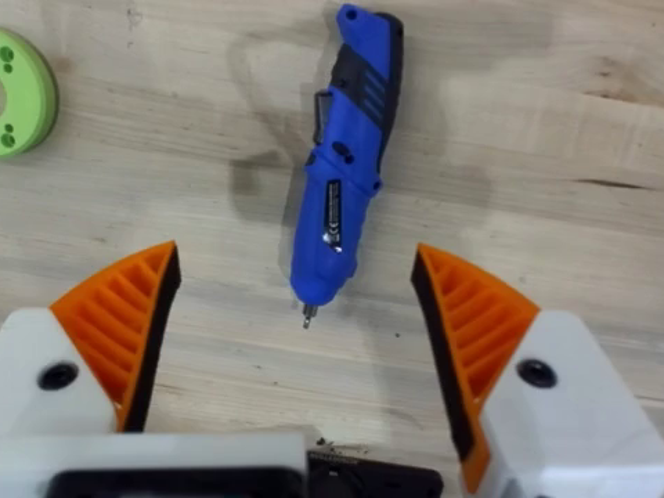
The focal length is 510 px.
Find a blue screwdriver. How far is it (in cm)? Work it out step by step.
Position in the image: (354, 104)
Opposite edges: (307, 162), (379, 175)
Apparent size = sqrt((379 - 307)^2 + (175 - 162)^2) = 73 px
Actual size: about 4.9 cm
Depth = focal length * actual size / apparent size = 510 * 4.9 / 73 = 34.2 cm
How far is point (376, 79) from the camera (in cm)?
31.5
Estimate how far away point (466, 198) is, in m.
0.37
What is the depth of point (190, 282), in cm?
40.1
